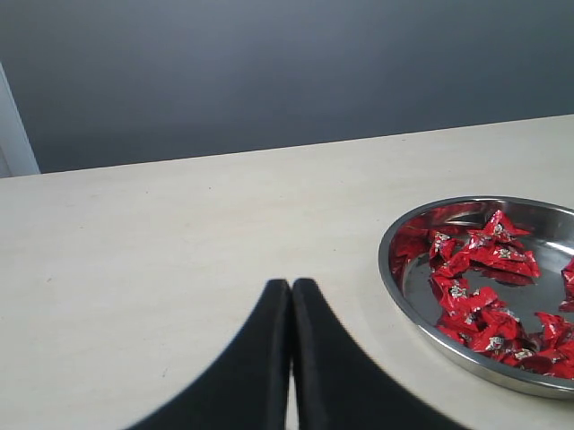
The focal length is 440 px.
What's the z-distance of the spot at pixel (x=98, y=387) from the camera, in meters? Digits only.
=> 0.333
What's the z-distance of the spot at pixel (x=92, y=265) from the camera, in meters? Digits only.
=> 0.467
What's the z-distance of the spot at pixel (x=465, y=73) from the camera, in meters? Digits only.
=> 0.988
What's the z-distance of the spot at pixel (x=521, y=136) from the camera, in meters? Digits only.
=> 0.716
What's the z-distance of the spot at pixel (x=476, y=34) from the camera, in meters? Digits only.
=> 0.943
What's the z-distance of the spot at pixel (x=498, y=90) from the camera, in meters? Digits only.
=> 1.023
